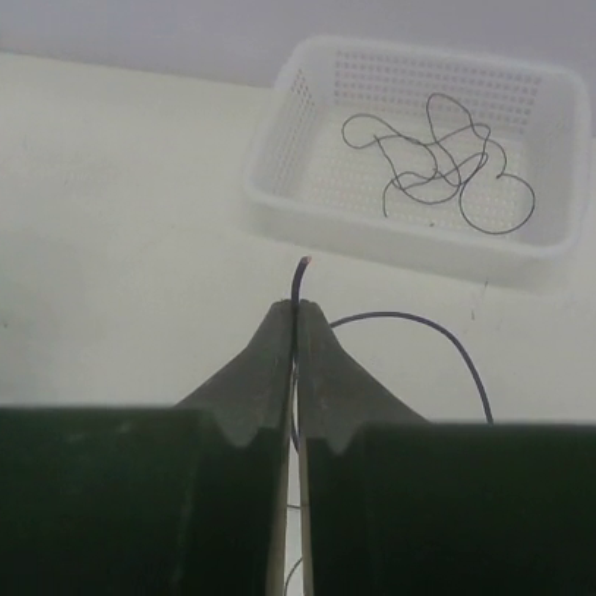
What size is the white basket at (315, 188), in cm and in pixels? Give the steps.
Actual size ≈ 35.3 cm
Opposite edges: (260, 130), (588, 185)
Size in pixels = √((588 − 260)² + (185 − 130)²) = 333 px
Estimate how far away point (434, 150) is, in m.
0.74
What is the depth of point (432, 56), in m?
0.69
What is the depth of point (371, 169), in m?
0.73
